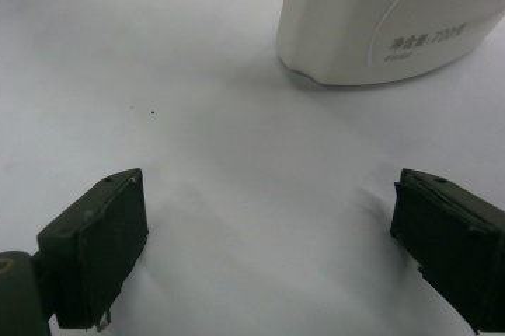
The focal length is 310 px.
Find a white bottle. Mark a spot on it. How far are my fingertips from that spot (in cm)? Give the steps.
Where the fingertips would meet: pixel (266, 185), depth ≈ 11.2 cm
White bottle: pixel (382, 37), depth ≈ 10.3 cm
Forward = object depth - fingertip depth = 10.3 - 11.2 = -0.9 cm
Right of the fingertips ≈ 3.9 cm
Down from the fingertips ≈ -5.1 cm
Distance = sqrt(forward^2 + right^2 + down^2) = sqrt((-0.9)^2 + 3.9^2 + (-5.1)^2) = 6.5 cm
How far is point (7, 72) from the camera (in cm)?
13.6
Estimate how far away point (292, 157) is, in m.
0.115
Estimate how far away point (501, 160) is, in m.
0.113
